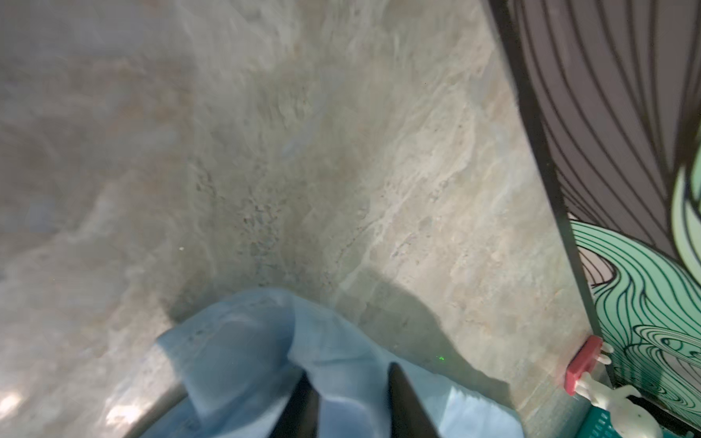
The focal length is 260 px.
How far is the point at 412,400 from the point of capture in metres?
0.07

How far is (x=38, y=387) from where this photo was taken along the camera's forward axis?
69 mm

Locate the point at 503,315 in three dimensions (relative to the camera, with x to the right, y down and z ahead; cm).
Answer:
(11.6, 6.9, 19.9)

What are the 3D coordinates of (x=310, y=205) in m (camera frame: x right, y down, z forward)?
(-0.015, -0.005, 0.096)

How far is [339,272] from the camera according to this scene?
110 mm

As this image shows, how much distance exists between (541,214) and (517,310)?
0.242ft

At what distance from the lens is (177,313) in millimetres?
82

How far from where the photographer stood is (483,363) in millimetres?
201

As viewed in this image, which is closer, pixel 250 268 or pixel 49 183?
pixel 49 183

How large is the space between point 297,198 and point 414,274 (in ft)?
0.24

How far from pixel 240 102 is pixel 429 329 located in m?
0.14

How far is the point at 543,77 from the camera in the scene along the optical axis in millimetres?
162

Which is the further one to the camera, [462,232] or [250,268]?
[462,232]

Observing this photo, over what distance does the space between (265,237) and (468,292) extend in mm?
133

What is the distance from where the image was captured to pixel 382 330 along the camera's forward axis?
133mm

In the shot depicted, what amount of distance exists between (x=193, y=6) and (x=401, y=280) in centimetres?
11.9

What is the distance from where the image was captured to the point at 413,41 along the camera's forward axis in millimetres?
102

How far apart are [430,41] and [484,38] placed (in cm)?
3.4

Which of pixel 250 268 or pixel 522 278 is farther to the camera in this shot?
pixel 522 278

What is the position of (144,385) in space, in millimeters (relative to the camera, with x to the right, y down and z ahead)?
(-64, 48, 82)

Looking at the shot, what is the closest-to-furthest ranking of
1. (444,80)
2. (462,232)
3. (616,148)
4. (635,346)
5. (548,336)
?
(444,80), (462,232), (616,148), (548,336), (635,346)

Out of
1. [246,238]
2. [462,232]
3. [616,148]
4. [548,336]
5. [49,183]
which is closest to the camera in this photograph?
[49,183]

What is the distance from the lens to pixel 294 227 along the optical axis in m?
0.10
